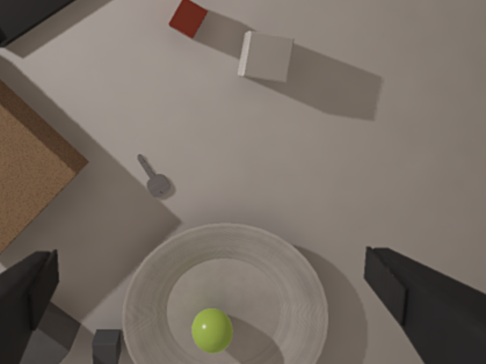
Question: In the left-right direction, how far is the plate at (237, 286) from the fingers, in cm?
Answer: right: 5.2 cm

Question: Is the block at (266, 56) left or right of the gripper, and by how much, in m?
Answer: right: 0.070 m

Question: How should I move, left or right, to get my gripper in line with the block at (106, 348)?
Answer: left

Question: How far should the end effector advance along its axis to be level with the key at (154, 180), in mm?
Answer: about 311 mm

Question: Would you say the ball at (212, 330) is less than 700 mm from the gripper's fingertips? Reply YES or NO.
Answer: YES

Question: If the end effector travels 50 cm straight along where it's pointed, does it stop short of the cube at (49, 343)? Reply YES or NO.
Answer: NO

